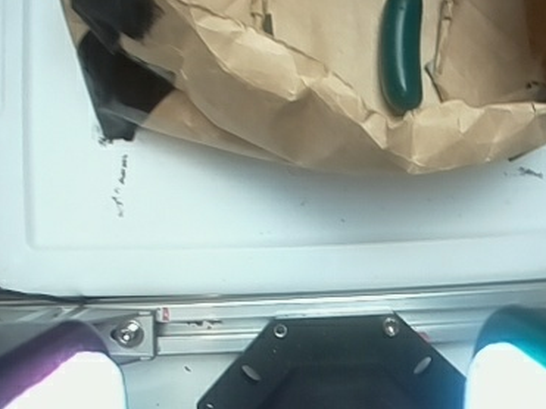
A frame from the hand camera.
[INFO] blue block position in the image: blue block not visible
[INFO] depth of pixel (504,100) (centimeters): 27.6
